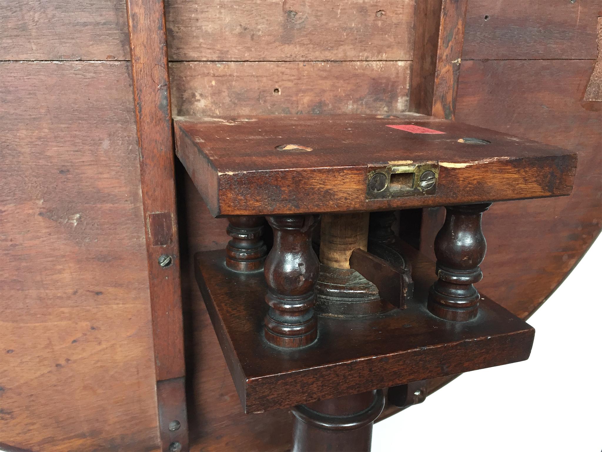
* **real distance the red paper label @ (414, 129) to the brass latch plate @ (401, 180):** 0.128 m
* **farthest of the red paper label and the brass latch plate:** the red paper label
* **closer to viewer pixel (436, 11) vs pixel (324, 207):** pixel (324, 207)
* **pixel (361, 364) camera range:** 0.511 m
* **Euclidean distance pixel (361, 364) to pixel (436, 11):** 0.315 m
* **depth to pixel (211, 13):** 0.621 m
